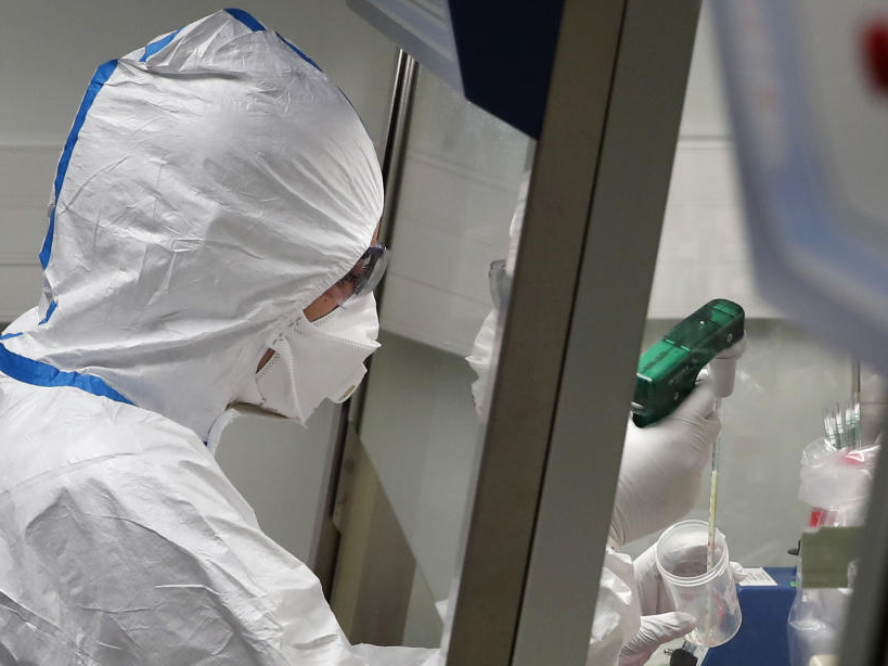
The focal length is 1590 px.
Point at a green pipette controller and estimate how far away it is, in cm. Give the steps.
Position in the image: (683, 359)
Edges: (632, 417), (734, 302)
Span in the image = √((734 − 632)² + (417 − 302)²) = 154 px
Actual span ≈ 10.6 cm
Distance from the camera = focal length × actual span / span in the image = 1590 × 10.6 / 154 = 109.4 cm
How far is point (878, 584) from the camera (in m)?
0.672
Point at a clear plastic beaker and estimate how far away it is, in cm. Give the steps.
Position in the image: (699, 581)
Edges: (677, 523), (723, 642)
Span in the image = √((723 − 677)² + (642 − 523)²) = 128 px
Actual span ≈ 9.7 cm
Distance from the camera = focal length × actual span / span in the image = 1590 × 9.7 / 128 = 120.5 cm
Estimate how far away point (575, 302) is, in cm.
99.9
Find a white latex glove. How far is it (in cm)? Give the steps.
Position in the image: (664, 468)
Edges: (618, 543), (711, 386)
Span in the image = √((711 − 618)² + (543 − 386)²) = 182 px
Actual span ≈ 13.2 cm
Distance from the camera = focal length × actual span / span in the image = 1590 × 13.2 / 182 = 115.3 cm
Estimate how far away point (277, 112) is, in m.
1.424
